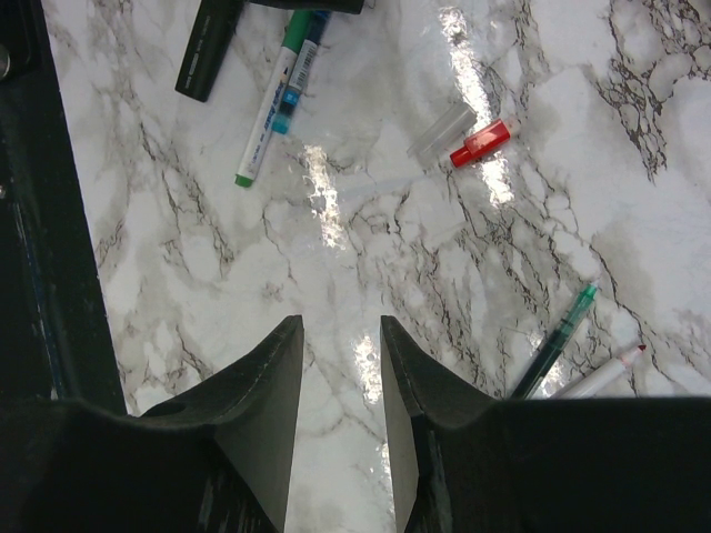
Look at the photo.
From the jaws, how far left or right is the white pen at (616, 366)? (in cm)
Right by 14.6 centimeters.

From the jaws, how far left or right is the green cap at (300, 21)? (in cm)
Left by 2.9 centimeters.

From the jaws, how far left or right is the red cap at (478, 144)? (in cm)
Right by 7.4 centimeters.

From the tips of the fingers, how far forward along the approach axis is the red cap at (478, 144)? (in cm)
12.8 centimeters.

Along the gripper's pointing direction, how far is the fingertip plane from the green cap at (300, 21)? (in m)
0.213 meters.

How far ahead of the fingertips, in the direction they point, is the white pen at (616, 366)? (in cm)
2.8 centimeters.

